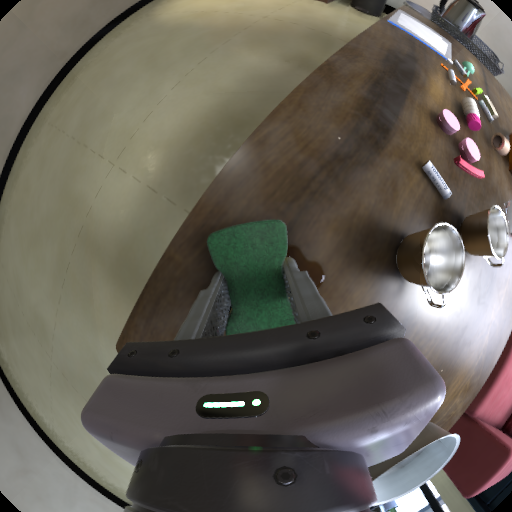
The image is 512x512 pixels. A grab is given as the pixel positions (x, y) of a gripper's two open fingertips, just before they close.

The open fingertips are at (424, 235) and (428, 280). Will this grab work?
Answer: No

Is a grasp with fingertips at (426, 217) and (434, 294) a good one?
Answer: Yes

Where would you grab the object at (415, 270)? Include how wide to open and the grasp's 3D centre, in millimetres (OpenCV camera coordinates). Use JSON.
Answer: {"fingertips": [[423, 215], [423, 301]], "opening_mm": 83, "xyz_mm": [163, 2, 155]}

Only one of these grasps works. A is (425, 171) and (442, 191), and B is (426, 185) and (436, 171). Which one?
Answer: B

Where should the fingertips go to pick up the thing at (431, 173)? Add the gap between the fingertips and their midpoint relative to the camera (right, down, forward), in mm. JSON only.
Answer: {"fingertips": [[414, 155], [451, 206]], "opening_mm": 79, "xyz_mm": [214, -90, 175]}

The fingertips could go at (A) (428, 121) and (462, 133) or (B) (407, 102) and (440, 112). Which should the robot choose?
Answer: A

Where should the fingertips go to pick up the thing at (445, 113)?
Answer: [[427, 118], [460, 130]]

